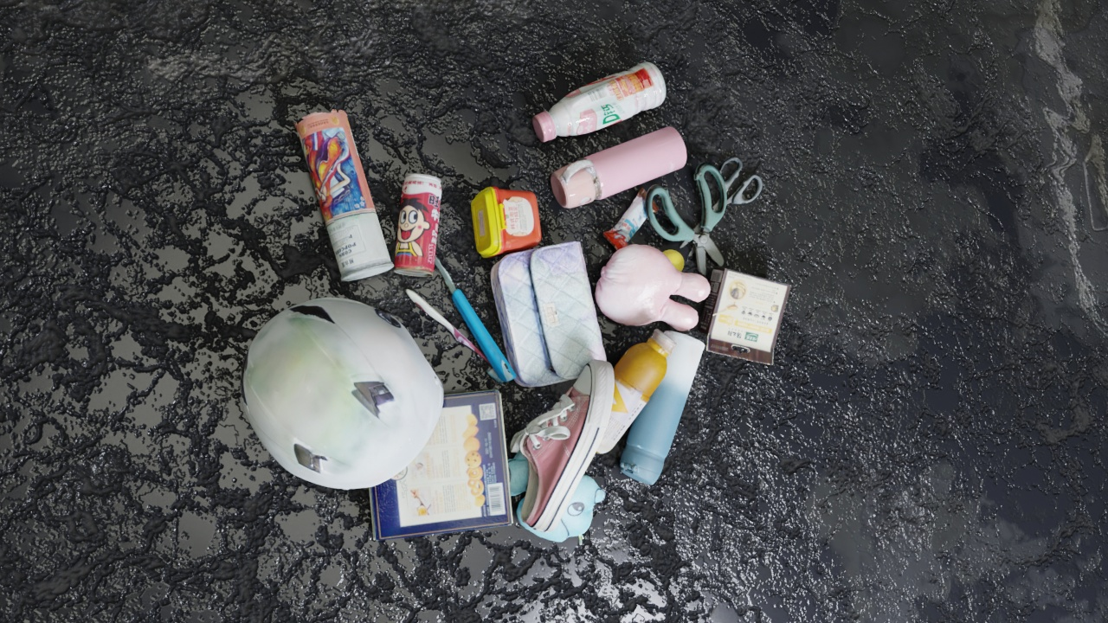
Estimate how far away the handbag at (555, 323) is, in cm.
110.7
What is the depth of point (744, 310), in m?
1.169
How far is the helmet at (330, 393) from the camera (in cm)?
95.8
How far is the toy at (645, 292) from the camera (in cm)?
115.1
